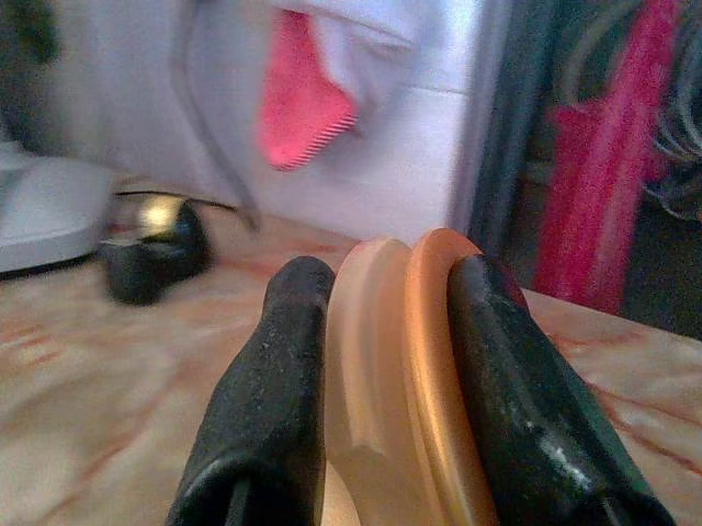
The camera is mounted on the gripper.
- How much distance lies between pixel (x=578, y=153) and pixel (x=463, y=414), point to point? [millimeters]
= 444
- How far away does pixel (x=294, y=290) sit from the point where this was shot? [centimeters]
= 8.4
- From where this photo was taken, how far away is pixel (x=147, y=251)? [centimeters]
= 35.4
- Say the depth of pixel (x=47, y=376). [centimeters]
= 27.7
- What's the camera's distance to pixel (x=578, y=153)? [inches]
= 17.2
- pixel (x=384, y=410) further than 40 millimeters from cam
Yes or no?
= Yes
